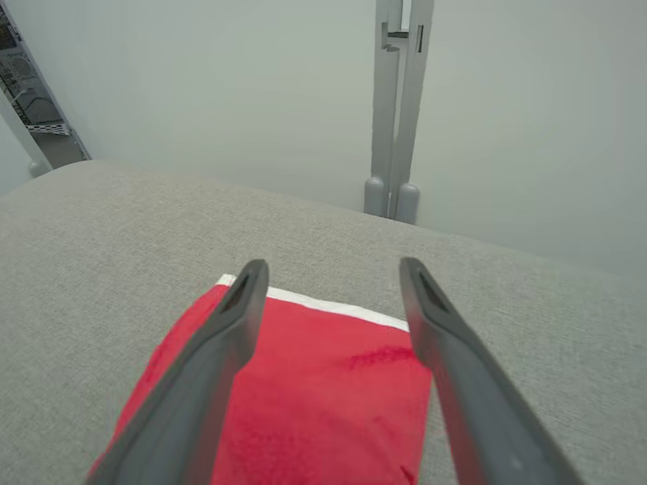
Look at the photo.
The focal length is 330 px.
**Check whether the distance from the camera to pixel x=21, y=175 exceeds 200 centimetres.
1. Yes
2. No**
2

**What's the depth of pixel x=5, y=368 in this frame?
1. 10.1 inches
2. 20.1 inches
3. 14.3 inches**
1

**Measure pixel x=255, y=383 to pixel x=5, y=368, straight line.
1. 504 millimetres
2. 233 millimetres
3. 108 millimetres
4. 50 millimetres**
2

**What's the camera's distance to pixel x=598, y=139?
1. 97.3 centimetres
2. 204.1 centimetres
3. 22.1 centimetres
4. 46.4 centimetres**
4

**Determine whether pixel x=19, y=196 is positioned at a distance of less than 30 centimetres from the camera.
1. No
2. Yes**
1

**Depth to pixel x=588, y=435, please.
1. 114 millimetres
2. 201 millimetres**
2

